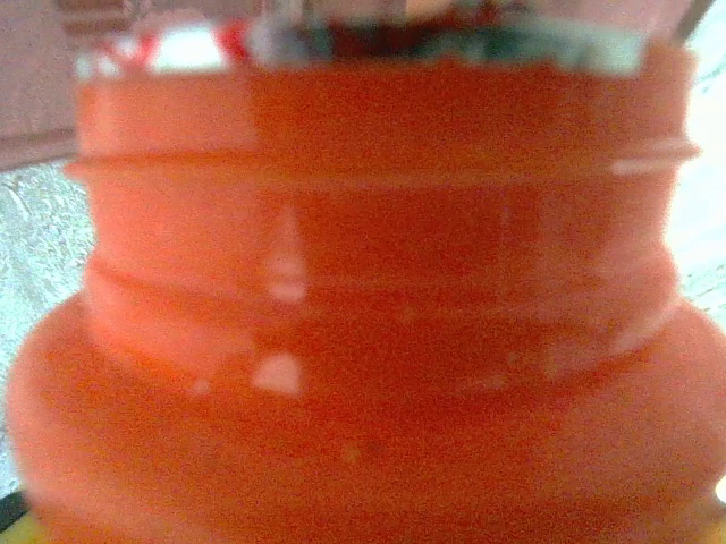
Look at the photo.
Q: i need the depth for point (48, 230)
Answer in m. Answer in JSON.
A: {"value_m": 0.160}
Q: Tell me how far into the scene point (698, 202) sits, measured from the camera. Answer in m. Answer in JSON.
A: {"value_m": 0.074}
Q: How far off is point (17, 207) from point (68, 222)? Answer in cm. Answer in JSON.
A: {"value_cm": 2.3}
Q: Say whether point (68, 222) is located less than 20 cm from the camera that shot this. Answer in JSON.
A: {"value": true}
